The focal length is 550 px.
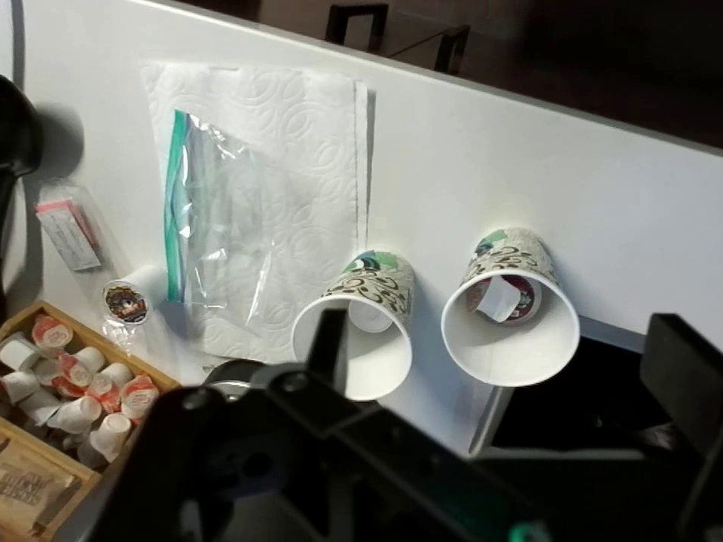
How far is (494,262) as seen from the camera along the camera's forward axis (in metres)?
0.363

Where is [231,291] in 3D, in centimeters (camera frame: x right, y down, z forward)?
(-12.2, 2.0, 52.7)

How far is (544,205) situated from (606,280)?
0.269 ft

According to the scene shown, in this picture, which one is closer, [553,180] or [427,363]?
[553,180]

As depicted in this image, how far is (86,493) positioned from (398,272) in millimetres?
329

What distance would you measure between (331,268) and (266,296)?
7.3 cm

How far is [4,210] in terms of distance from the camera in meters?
0.531

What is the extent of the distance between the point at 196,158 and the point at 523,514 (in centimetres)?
44.9

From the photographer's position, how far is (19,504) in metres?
0.465

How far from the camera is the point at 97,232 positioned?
0.540 m

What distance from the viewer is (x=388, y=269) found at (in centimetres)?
43.2

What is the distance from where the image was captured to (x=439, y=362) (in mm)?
513

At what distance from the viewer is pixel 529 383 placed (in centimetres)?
36.8

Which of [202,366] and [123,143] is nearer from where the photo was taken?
[123,143]

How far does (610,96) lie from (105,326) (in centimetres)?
97.5

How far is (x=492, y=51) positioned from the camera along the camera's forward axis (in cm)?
107.3

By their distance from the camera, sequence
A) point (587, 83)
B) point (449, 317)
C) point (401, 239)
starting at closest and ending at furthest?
point (449, 317) < point (401, 239) < point (587, 83)

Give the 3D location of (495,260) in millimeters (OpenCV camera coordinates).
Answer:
(90, -7, 365)

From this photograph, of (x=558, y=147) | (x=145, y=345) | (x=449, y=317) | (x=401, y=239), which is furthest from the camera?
(x=145, y=345)

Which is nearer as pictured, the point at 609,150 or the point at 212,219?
the point at 609,150

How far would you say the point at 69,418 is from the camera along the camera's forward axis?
22.68 inches

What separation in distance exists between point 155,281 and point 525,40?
0.867m

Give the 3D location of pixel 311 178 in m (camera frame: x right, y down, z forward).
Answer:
(-0.041, -0.077, 0.460)
